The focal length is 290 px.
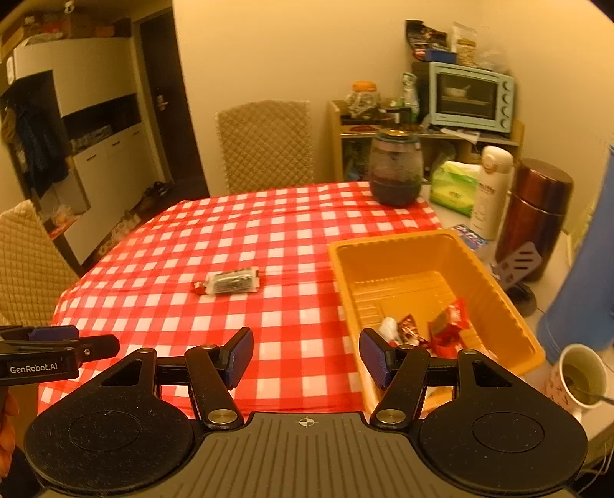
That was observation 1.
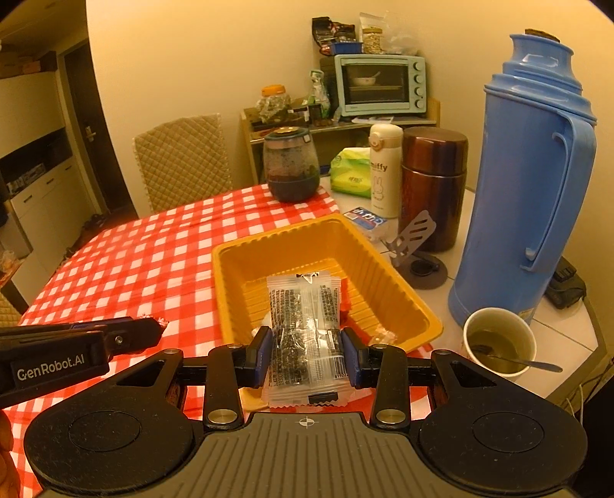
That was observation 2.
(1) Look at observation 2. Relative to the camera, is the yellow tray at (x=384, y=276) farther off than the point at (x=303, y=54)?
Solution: nope
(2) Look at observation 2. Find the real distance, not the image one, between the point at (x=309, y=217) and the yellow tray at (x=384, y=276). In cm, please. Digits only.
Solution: 27.6
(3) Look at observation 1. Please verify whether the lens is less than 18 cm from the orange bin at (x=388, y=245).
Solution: nope
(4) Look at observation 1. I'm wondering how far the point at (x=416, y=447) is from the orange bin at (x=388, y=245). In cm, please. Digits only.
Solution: 38.9
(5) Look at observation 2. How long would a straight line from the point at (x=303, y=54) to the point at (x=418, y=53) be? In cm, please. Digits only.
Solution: 57.0
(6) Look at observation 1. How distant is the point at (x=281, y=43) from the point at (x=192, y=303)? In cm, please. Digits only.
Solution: 130.3
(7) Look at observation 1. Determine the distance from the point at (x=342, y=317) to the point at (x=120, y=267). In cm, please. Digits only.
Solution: 49.2
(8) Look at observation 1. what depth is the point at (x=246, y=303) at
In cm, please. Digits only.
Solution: 42.6
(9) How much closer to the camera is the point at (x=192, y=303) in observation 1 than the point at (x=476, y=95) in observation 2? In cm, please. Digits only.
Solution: 40.0
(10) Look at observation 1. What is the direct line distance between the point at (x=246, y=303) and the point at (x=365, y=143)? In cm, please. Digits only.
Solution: 124.0
